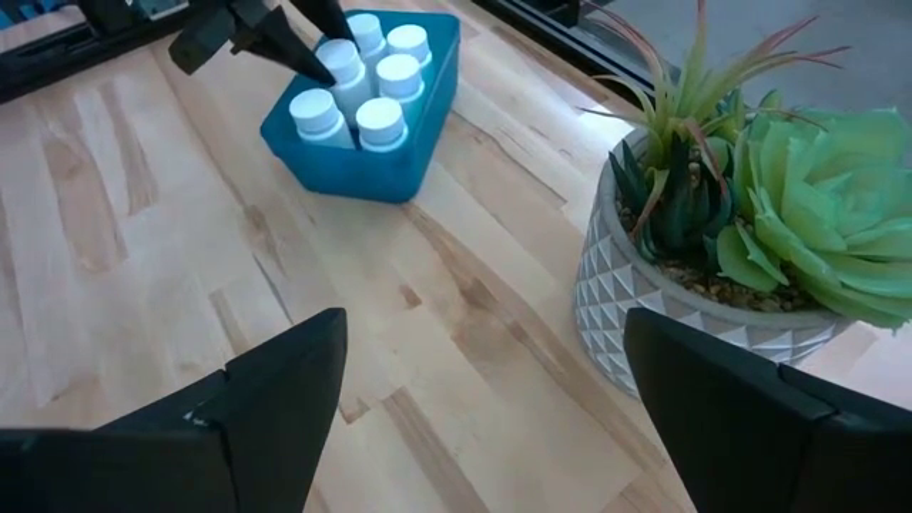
gripper needs to close in on the bottle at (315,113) — up or down in the frame?
Up
Depth from the camera, the bottle as reference: is the plant pot at (622,284) closer or farther?
Closer
Which way across the photo must the plant pot at (622,284) be dragged so that it reaches the bottle? Answer right or left.
Left
